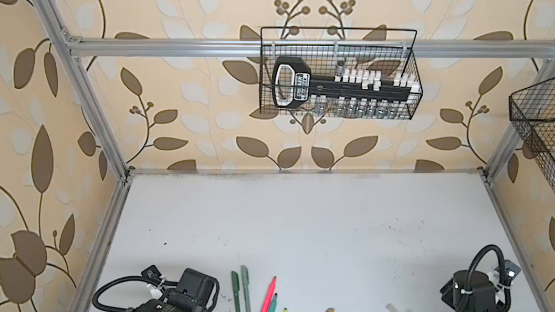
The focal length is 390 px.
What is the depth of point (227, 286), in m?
0.973
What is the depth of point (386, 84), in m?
0.843
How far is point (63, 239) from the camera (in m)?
0.958
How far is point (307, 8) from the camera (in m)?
0.879
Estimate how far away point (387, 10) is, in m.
0.879
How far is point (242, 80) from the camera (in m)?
1.016
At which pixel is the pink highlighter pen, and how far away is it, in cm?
(264, 310), 92.4 cm
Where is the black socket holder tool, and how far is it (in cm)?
(294, 85), 85.2 cm
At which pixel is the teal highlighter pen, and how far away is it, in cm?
(273, 306), 93.8 cm
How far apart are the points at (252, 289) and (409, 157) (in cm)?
65.0
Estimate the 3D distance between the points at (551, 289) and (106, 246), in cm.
119.6
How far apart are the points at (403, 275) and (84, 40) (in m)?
0.983
